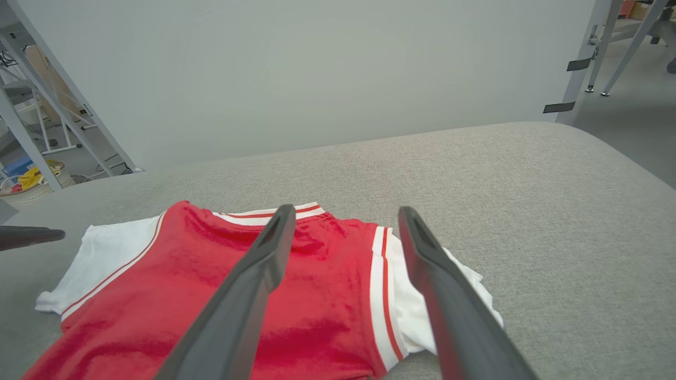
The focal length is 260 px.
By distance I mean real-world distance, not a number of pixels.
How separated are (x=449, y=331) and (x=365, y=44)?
0.580 meters

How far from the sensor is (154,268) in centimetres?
26.0

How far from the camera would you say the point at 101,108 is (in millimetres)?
679

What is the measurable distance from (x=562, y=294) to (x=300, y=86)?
57.6 centimetres

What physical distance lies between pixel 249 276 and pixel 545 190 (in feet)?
1.092

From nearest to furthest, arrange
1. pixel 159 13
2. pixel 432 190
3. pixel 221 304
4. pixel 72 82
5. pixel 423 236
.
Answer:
pixel 221 304 < pixel 423 236 < pixel 432 190 < pixel 159 13 < pixel 72 82

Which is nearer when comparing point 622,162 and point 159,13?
point 622,162

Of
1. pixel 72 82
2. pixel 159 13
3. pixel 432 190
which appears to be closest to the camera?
pixel 432 190

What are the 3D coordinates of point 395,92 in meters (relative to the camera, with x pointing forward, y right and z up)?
(0.590, 0.133, 0.219)

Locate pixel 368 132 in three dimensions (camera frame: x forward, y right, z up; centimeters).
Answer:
(65.6, 8.0, 14.2)

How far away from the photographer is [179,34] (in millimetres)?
544

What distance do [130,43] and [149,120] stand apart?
194 mm

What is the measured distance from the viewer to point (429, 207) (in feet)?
0.935

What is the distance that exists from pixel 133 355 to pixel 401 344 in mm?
197

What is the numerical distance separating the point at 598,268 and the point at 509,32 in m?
0.495

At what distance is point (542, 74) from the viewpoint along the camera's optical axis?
54.4 centimetres

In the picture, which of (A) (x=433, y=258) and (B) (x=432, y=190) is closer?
(A) (x=433, y=258)

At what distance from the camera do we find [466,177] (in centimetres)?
31.8

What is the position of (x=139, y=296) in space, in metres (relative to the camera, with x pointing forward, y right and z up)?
(0.219, -0.171, -0.094)

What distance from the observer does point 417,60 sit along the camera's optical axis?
54.6 cm

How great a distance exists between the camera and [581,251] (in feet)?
0.719

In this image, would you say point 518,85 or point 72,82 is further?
point 72,82

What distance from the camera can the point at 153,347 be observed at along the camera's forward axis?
0.188 meters
